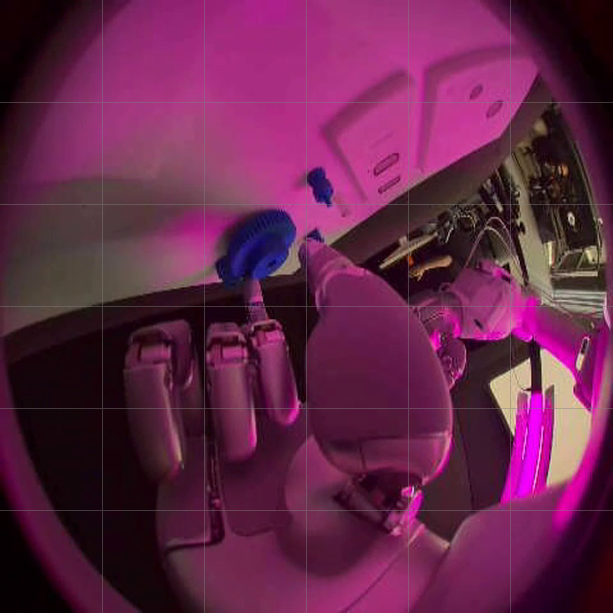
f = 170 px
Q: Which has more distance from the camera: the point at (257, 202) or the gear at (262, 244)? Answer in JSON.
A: {"estimate": "gear at (262, 244)"}
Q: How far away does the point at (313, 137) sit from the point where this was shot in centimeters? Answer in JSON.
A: {"estimate_cm": 7.5}
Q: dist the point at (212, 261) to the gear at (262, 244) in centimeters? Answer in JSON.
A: {"estimate_cm": 4.9}
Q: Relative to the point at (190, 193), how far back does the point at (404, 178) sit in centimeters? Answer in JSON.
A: {"estimate_cm": 7.1}
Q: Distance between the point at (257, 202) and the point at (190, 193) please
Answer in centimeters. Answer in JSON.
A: {"estimate_cm": 4.5}
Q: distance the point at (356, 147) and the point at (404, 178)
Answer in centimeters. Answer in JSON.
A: {"estimate_cm": 9.7}
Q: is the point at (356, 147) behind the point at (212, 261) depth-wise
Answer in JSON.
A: {"estimate": false}
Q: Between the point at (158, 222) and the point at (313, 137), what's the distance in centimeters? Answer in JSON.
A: {"estimate_cm": 9.1}
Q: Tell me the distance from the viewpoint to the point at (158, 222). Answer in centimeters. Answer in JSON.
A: {"estimate_cm": 7.1}
